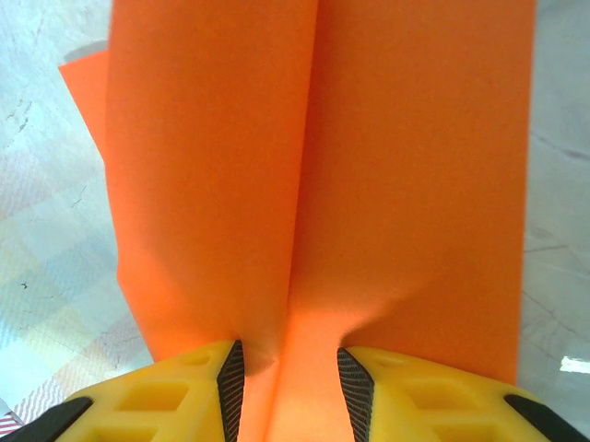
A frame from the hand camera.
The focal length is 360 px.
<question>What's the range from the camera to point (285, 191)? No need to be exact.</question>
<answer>7 cm</answer>
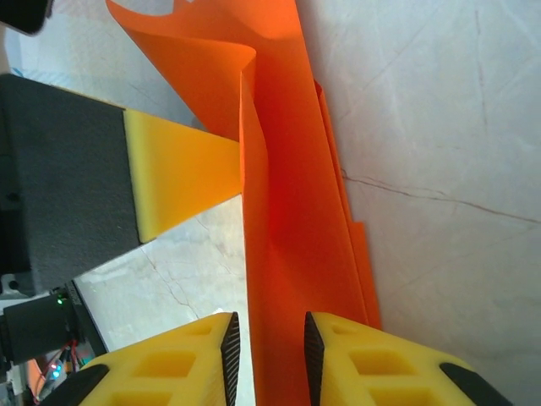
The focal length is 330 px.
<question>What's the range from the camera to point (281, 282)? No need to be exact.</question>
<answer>10 cm</answer>
